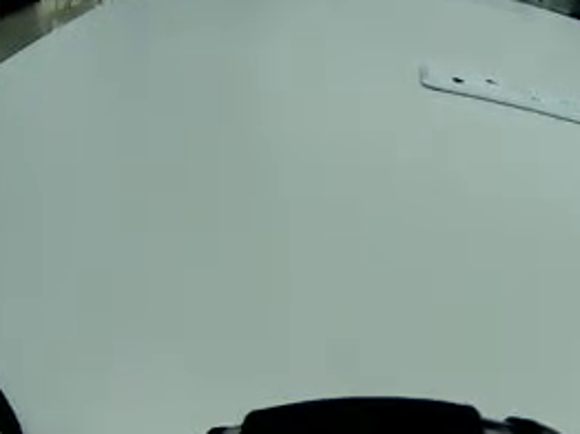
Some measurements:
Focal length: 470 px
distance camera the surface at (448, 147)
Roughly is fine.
0.28 metres

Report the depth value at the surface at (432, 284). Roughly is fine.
0.19 metres

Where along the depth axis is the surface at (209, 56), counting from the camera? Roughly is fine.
0.39 metres

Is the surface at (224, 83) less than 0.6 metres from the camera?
yes

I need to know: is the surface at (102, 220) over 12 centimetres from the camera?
yes

